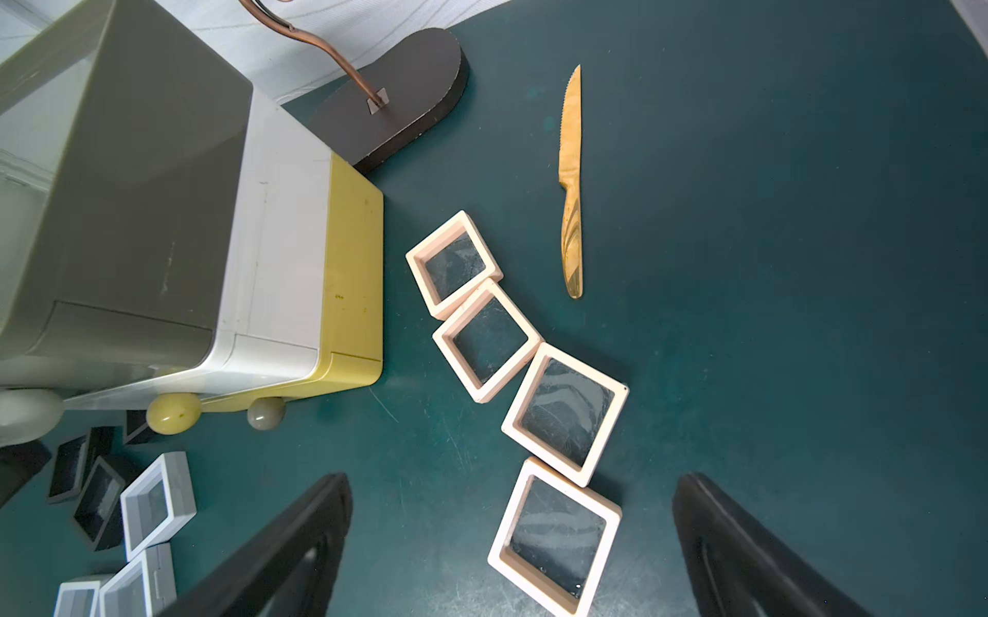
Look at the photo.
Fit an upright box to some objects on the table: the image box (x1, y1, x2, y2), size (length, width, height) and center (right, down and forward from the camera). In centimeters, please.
1. white square frame: [433, 279, 542, 403]; [7.2, 7.0, 2.0]; [-0.4, 2.5, 29.3] cm
2. white square frame: [405, 210, 503, 320]; [7.5, 7.2, 1.9]; [-3.7, -3.6, 32.3] cm

